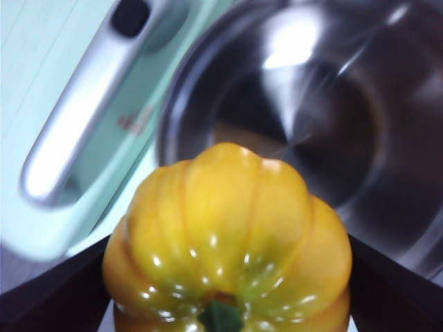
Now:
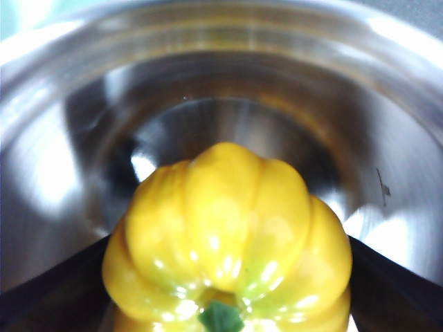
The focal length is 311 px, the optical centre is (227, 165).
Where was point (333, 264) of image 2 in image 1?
moved
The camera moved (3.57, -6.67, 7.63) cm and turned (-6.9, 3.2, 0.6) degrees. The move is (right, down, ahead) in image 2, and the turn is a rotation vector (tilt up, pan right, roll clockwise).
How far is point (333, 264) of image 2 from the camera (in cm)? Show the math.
In image 1: it moved, so can't triangulate
Estimated depth ~ 8.4 cm
